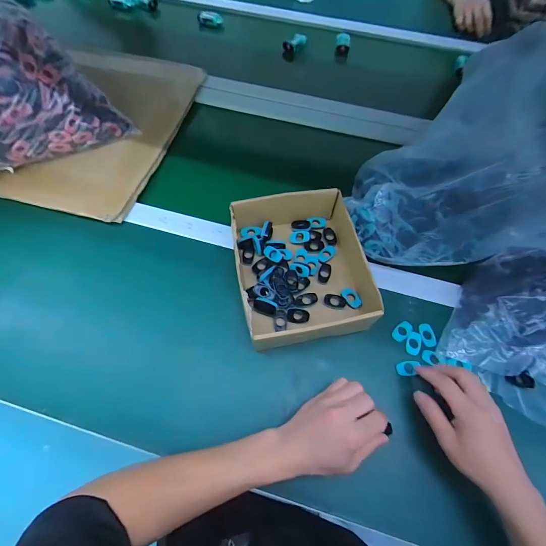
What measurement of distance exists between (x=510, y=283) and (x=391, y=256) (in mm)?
180

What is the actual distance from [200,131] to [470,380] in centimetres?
70.3

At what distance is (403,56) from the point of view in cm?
73.6

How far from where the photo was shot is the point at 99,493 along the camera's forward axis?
0.283 m

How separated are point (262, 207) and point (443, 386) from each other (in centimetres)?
33.2

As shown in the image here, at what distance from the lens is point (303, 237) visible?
18.93 inches

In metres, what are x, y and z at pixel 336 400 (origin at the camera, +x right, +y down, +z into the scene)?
(0.072, 0.144, 0.337)

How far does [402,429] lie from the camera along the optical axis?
0.406 meters

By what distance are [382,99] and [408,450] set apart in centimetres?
82.6

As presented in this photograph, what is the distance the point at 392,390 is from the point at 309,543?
0.216 meters

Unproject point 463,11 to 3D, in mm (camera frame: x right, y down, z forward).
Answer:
(487, -666, 762)

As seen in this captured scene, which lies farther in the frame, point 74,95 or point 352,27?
point 352,27

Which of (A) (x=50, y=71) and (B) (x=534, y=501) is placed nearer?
(B) (x=534, y=501)

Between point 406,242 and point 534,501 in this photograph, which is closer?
point 534,501

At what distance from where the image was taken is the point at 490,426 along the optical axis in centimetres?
29.8

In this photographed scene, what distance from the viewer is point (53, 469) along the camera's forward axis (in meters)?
0.994

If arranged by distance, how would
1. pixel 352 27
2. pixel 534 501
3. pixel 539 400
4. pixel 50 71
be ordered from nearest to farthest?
1. pixel 534 501
2. pixel 539 400
3. pixel 50 71
4. pixel 352 27

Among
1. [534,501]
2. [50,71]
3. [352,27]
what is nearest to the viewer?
[534,501]

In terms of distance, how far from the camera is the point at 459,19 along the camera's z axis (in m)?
0.772

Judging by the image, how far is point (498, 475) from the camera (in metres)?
0.287

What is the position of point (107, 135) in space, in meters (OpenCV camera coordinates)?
(-0.315, -0.262, 0.569)

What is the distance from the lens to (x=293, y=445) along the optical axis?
322mm

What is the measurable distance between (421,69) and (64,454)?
5.088ft
